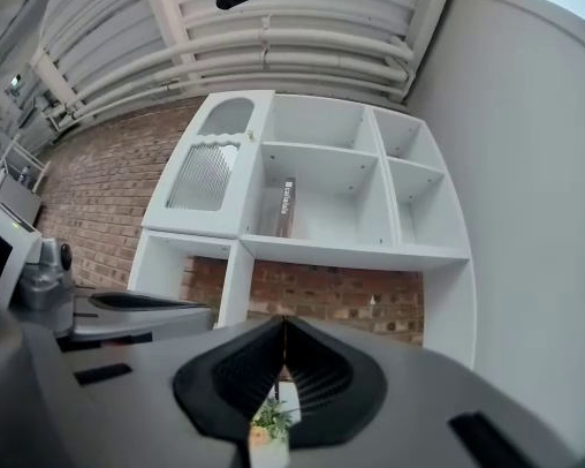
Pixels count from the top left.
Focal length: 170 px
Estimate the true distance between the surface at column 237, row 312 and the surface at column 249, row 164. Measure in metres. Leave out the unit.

0.407

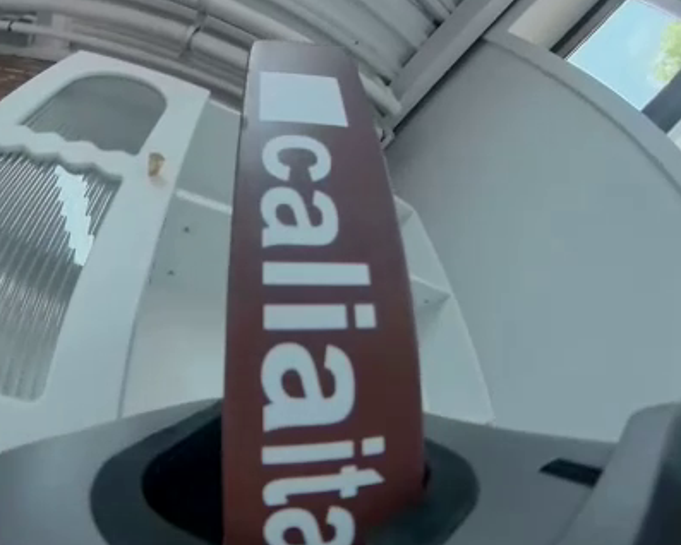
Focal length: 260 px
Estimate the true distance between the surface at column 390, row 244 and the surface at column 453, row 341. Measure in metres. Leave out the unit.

0.654

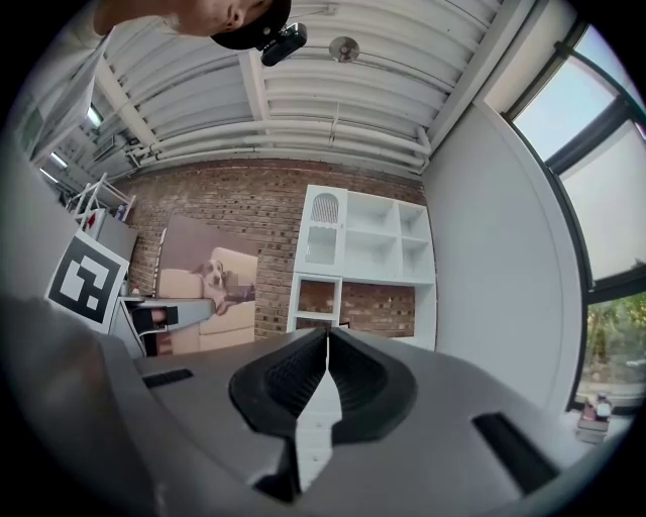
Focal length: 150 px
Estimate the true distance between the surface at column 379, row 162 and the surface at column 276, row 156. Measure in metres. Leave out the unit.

1.149

